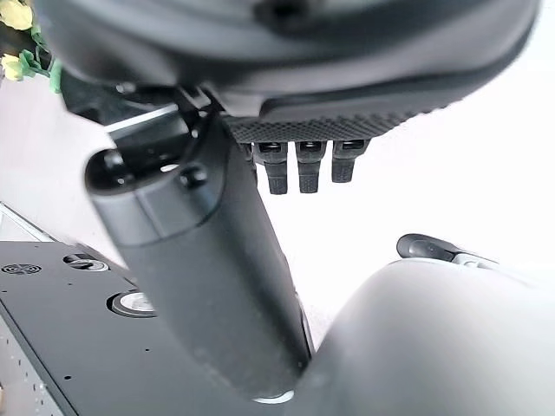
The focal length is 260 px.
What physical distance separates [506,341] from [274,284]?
90 millimetres

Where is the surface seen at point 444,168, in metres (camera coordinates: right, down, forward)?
(0.332, -0.090, 0.512)

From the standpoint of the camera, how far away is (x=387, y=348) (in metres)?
0.10

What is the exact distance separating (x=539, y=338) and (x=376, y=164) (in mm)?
491

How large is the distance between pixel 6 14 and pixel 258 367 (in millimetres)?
465

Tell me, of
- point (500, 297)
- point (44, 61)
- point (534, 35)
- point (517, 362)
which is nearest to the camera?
point (517, 362)

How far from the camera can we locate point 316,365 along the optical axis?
0.319 ft

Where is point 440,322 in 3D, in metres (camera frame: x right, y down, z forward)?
(0.061, 0.040, 0.097)

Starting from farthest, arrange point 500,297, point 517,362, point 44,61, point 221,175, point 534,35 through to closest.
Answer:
point 534,35
point 44,61
point 500,297
point 517,362
point 221,175

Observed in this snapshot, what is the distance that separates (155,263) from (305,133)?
7.0 cm

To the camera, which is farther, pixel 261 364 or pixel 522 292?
pixel 522 292

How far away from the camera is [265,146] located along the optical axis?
13.3 centimetres

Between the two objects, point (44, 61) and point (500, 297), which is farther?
point (44, 61)

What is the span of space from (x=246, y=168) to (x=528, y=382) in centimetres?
12.0

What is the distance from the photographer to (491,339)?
0.09 meters

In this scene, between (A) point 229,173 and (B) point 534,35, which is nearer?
(A) point 229,173

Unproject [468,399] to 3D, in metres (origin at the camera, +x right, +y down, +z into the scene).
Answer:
(0.063, 0.060, 0.084)

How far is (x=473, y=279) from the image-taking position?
0.13 metres

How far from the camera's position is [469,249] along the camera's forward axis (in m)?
0.48

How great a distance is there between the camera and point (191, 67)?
46 mm

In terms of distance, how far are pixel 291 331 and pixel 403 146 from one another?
1.894ft

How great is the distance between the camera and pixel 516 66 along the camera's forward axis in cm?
46.3

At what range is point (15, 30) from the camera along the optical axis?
30.0cm
